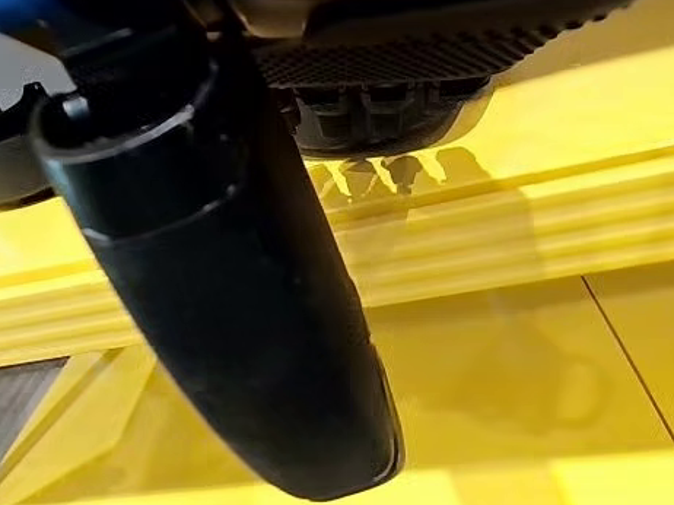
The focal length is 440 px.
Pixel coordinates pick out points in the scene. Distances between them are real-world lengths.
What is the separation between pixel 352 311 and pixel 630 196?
0.137 metres

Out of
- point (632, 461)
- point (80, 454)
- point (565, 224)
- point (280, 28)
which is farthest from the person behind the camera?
point (80, 454)

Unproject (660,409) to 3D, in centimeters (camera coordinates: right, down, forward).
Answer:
(33.4, 16.2, 45.4)

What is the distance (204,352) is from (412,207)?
0.413ft

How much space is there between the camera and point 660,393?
46.7 cm

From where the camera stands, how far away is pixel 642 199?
0.156 metres

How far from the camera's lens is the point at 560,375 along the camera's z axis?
511 mm

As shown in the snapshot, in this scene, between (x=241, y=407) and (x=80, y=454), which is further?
(x=80, y=454)

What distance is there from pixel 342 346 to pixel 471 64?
5.2 cm

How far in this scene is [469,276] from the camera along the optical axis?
178 millimetres

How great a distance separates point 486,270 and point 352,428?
0.120 metres

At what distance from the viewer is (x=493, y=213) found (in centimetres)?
16.5

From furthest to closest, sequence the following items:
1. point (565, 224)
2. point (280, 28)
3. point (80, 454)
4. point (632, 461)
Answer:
1. point (80, 454)
2. point (632, 461)
3. point (565, 224)
4. point (280, 28)

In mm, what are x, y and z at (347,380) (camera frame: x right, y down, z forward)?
(2, 20, 70)

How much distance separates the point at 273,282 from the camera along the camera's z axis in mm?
60

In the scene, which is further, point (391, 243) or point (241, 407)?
point (391, 243)

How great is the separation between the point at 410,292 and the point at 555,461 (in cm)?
38.0

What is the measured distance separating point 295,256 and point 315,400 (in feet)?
0.077

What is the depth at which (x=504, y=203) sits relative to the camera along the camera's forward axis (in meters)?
0.163

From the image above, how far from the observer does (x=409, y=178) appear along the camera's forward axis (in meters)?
0.185

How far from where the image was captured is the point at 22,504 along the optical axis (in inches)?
24.21

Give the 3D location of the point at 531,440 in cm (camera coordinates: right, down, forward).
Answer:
(20.7, 19.8, 47.1)
